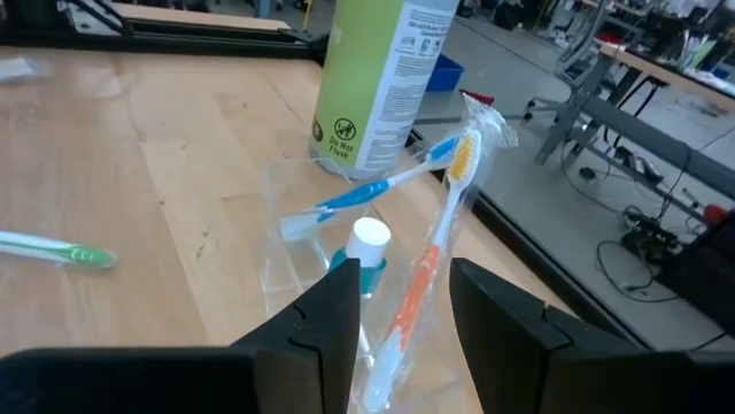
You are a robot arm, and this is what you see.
Prompt: Relative to the blue toothbrush at x=296, y=224, is a leftward gripper move in the camera view a move toward or away from it?
Response: toward

Prompt: If you push the blue toothbrush at x=296, y=224 sideways from its left side, as seen from the camera, does it move toward the gripper or away from the gripper?
Response: toward the gripper

